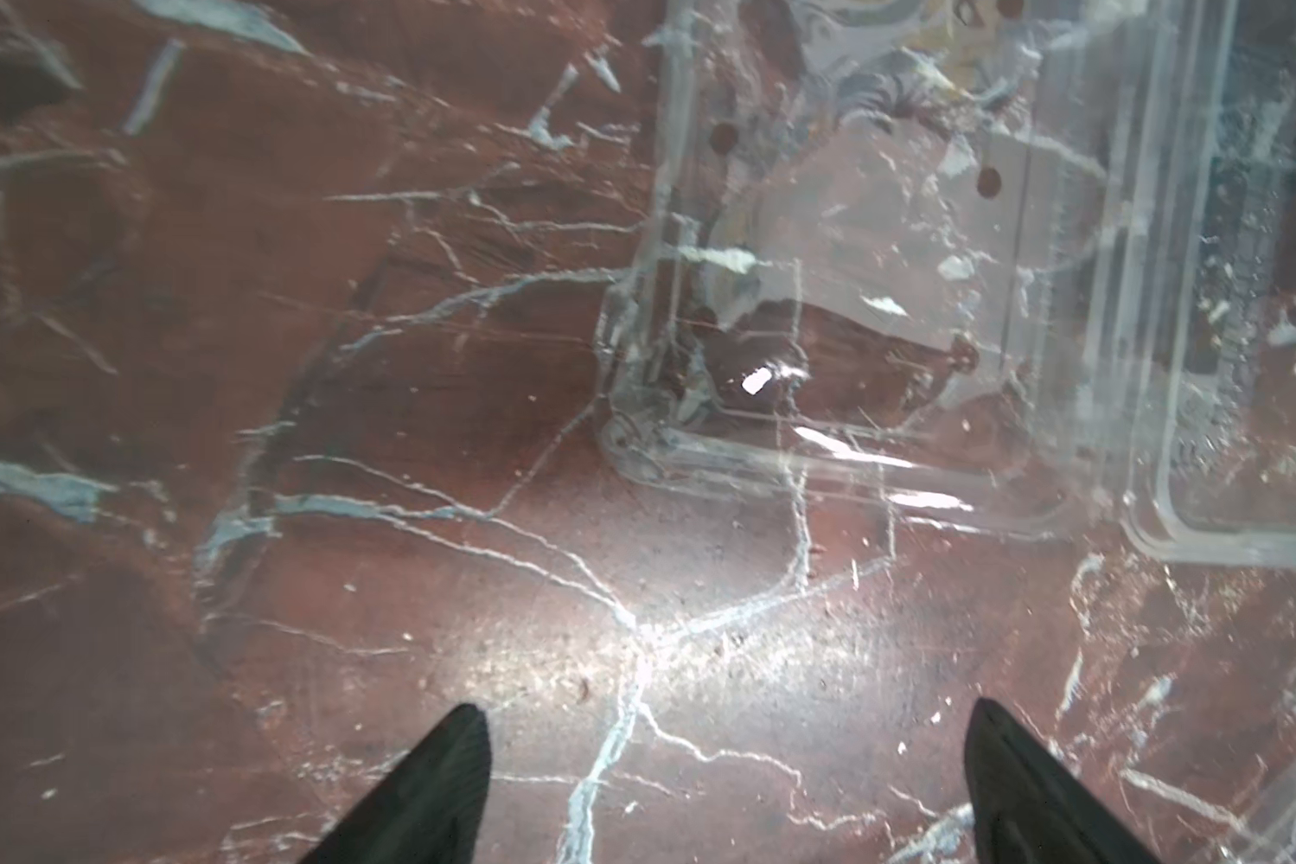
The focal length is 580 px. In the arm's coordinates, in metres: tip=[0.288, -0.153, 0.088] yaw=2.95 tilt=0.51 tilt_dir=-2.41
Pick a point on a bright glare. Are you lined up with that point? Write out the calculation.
Bright glare: pixel (641, 651)
Going straight down, the gripper lands at: (642, 570)
Gap right in the image: about -0.001 m
Gap up in the image: about -0.023 m
Image right, in the arm's axes = (cos(yaw), sin(yaw)) = (cos(2.95), sin(2.95)) = (-0.982, 0.190)
Image up, in the arm's axes = (-sin(yaw), cos(yaw)) = (-0.190, -0.982)
Move = gap right * image right + gap up * image up = -0.001 * (-0.982, 0.190) + (-0.023) * (-0.190, -0.982) = (0.005, 0.022) m
Goal = tip + move = (0.288, -0.153) + (0.005, 0.022) = (0.293, -0.131) m
Distance to move = sqrt(0.005^2 + 0.022^2) = 0.023 m
Lined up (within 0.02 m)? 0.023 >= 0.02, so no
